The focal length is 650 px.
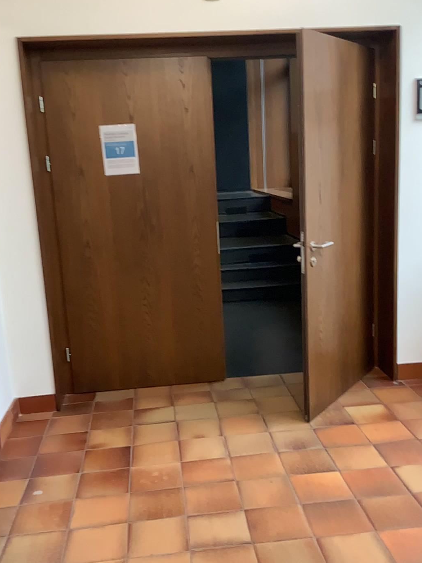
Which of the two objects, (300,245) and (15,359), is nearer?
(300,245)

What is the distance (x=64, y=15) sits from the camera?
12.0 ft

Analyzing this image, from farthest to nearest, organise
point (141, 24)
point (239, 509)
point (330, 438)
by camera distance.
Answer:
point (141, 24), point (330, 438), point (239, 509)

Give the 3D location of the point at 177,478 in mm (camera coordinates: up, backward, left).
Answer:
(-943, -3096, 159)

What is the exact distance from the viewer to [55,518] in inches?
110

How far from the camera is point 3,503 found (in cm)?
294

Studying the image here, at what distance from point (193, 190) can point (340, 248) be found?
100cm

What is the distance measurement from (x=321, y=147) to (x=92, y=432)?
205 centimetres

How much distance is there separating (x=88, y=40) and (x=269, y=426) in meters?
2.41

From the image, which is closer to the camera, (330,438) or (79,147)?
(330,438)

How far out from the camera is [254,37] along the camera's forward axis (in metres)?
3.80

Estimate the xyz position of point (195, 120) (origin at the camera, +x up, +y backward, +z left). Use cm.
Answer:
(101, -406, 9)

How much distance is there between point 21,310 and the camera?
391 cm

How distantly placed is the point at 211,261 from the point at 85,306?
2.86 ft

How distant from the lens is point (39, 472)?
10.5 ft

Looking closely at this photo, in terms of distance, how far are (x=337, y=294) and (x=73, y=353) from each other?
175 centimetres

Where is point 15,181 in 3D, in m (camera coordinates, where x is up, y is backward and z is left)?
(0.58, -3.78, 1.13)

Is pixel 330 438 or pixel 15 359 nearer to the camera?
pixel 330 438

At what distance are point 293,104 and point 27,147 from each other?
153cm

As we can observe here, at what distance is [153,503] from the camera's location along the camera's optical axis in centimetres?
288

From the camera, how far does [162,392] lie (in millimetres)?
4248

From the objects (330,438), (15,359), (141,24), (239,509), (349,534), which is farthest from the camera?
(15,359)

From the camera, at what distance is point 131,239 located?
13.7ft
